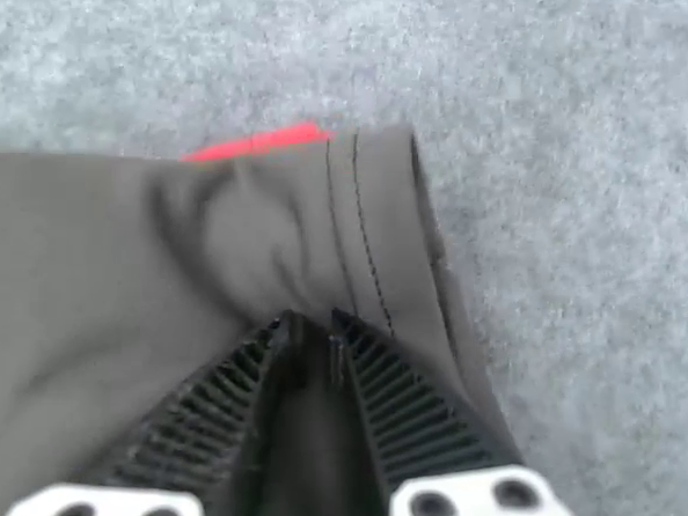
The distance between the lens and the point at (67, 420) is 126 mm.
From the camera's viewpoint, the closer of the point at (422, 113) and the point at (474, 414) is the point at (474, 414).
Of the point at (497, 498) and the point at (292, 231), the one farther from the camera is the point at (292, 231).
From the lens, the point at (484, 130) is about 157 mm away.
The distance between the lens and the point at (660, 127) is 164 mm.
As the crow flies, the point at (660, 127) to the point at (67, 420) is 186 mm.
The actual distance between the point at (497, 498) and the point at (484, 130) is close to 110 mm.
